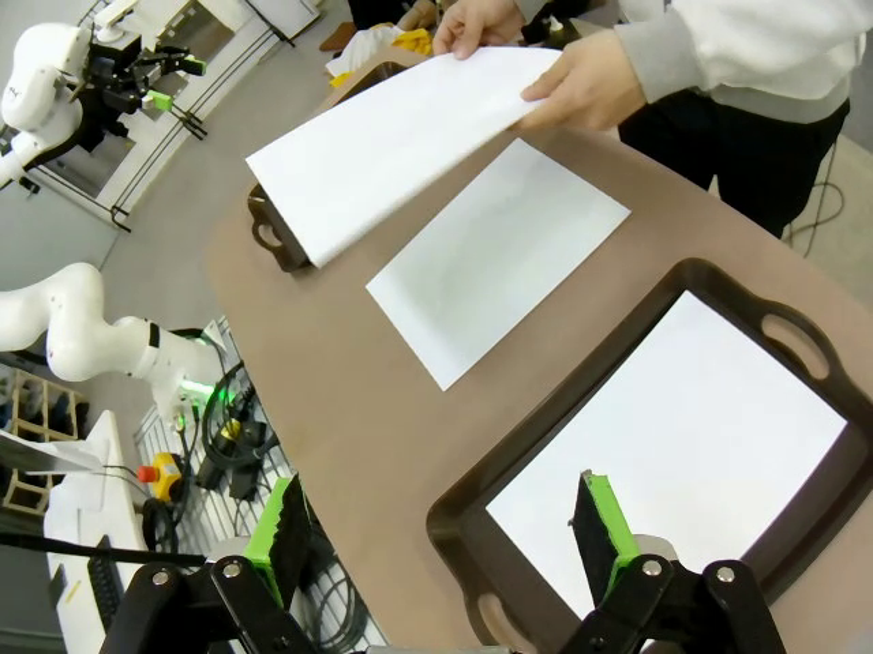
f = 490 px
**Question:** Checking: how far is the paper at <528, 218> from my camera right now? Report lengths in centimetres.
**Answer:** 58.1

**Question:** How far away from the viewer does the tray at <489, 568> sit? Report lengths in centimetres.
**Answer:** 44.8

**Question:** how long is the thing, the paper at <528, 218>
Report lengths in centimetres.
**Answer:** 29.4

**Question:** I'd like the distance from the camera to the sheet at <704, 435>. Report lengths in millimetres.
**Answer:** 395

